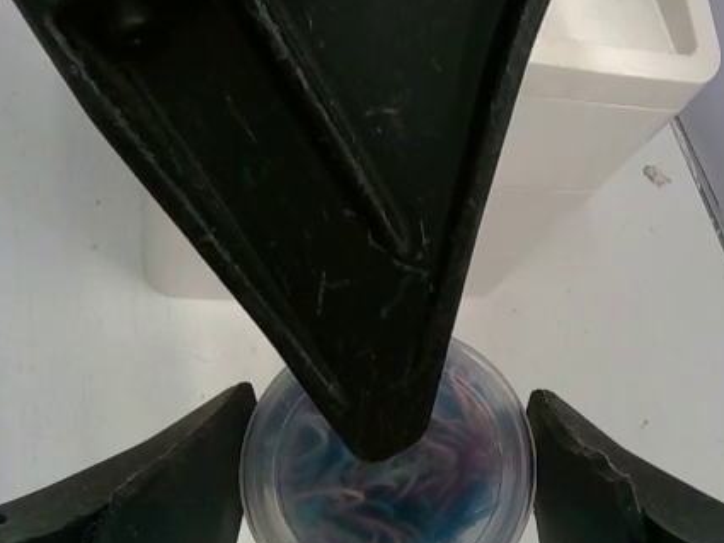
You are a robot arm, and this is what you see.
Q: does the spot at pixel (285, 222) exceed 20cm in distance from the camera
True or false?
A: False
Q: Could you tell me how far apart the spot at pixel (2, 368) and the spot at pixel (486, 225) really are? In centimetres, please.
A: 30.5cm
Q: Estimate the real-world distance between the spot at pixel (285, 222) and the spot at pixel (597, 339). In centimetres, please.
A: 49.7cm
